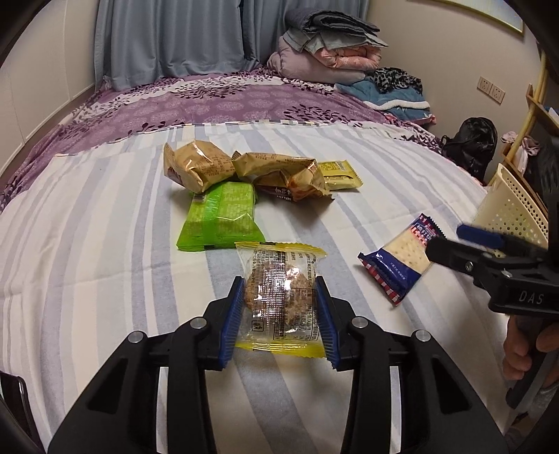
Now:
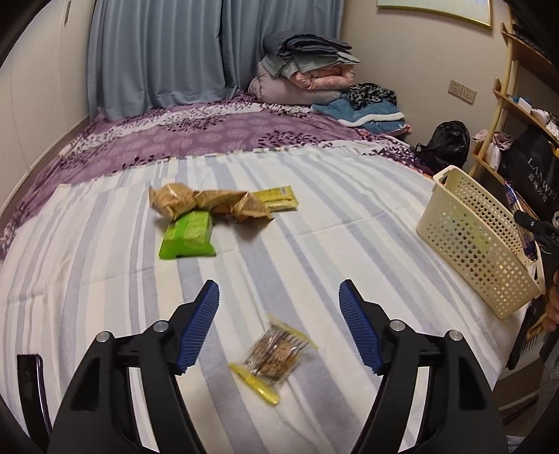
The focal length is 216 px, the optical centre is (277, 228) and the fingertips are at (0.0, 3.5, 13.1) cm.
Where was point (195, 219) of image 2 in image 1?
[233, 192]
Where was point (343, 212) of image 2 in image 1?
[407, 200]
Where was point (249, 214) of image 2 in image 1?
[317, 190]
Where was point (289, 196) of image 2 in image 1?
[349, 172]
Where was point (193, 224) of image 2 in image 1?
[232, 200]
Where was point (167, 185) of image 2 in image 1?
[193, 143]
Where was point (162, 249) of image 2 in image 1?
[184, 235]
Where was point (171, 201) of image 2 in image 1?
[199, 164]
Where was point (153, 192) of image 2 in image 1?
[171, 152]
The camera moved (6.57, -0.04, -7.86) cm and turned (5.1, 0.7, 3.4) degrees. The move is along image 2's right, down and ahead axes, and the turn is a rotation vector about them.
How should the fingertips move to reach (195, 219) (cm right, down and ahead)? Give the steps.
Same point in image 1: (233, 192)
Lens distortion: too large to triangulate
Depth by eye ≈ 27.3 cm
Right of the camera ≈ -11.0 cm
Down from the camera ≈ -1.3 cm
Offset = (right, down, depth) - fingertips = (-11.0, -1.3, 27.3) - (0.0, 3.5, 13.1) = (-11.0, -4.8, 14.2) cm
Would closing now pinch that exact spot? no
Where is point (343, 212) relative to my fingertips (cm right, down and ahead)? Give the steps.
Same point in image 1: (407, 200)
Lens distortion: too large to triangulate
Depth by eye ≈ 34.3 cm
Right of the camera ≈ 10.9 cm
Down from the camera ≈ -2.7 cm
Offset = (right, down, depth) - fingertips = (10.9, -2.7, 34.3) - (0.0, 3.5, 13.1) = (10.9, -6.2, 21.2) cm
Would closing now pinch that exact spot? no
